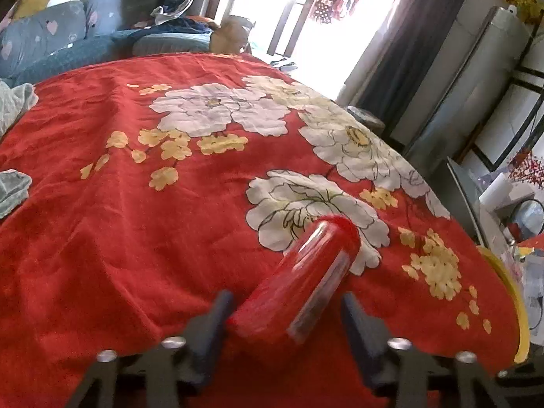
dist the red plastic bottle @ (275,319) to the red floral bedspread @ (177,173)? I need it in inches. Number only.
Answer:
4.9
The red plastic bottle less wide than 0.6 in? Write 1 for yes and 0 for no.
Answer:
0
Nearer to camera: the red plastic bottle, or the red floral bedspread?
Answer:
red plastic bottle
